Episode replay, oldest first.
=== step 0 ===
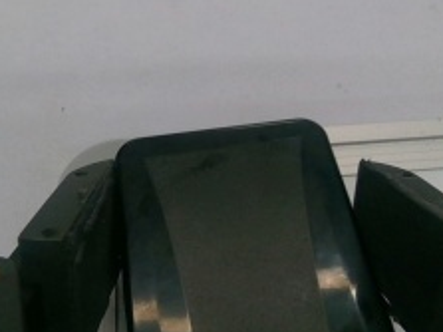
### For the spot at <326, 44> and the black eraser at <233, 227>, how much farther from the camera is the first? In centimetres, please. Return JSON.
{"value_cm": 9.0}

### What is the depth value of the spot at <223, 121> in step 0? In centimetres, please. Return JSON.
{"value_cm": 15.2}

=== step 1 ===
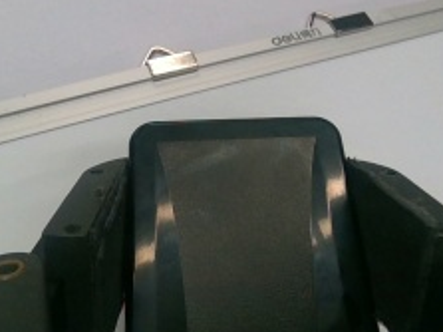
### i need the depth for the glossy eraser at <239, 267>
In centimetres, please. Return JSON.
{"value_cm": 8.1}

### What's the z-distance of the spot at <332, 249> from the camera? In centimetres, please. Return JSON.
{"value_cm": 8.5}

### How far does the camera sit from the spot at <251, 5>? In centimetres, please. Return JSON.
{"value_cm": 20.8}

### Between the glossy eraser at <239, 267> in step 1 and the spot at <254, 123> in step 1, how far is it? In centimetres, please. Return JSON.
{"value_cm": 3.3}

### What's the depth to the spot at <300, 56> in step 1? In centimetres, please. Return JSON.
{"value_cm": 17.7}

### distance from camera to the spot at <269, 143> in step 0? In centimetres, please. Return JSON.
{"value_cm": 9.4}

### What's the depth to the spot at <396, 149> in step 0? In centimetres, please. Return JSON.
{"value_cm": 13.5}

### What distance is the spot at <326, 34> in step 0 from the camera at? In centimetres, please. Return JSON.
{"value_cm": 17.7}

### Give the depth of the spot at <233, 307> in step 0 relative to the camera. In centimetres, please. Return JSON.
{"value_cm": 7.5}

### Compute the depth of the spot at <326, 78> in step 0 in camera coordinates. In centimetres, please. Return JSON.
{"value_cm": 16.5}

